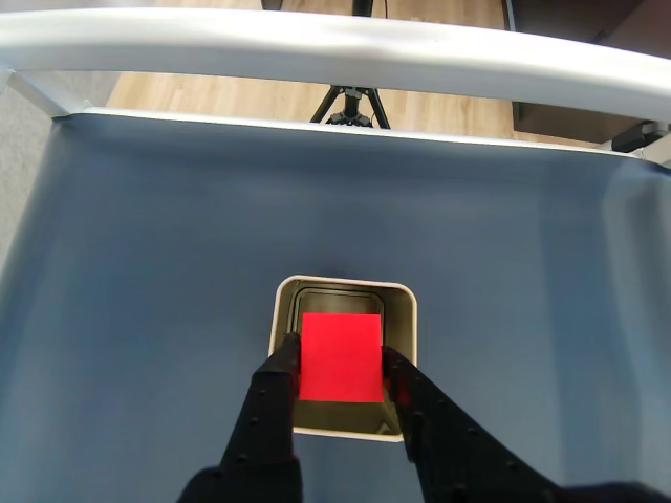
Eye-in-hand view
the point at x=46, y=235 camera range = 224 millimetres
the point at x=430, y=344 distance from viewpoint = 229 millimetres
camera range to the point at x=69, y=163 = 234 millimetres
